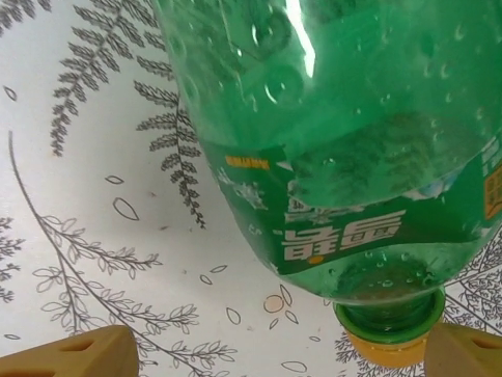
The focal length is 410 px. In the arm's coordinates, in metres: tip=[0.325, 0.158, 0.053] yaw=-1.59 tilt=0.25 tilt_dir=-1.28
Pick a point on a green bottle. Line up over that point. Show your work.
Green bottle: at (340, 125)
Going straight down, the gripper lands at: (251, 256)
Gap right in the image: about 0.005 m
Gap up in the image: about 0.054 m
Image right, in the arm's axes = (cos(yaw), sin(yaw)) = (cos(-1.59), sin(-1.59)) = (-0.019, -1.000)
Image up, in the arm's axes = (-sin(yaw), cos(yaw)) = (1.000, -0.019)
Move = gap right * image right + gap up * image up = 0.005 * (-0.019, -1.000) + 0.054 * (1.000, -0.019) = (0.054, -0.006) m
Target = tip + move = (0.325, 0.158) + (0.054, -0.006) = (0.379, 0.152) m
Length of the move = sqrt(0.054^2 + (-0.006)^2) = 0.054 m
Lined up to begin with (within 0.02 m)? 0.054 >= 0.02, so no
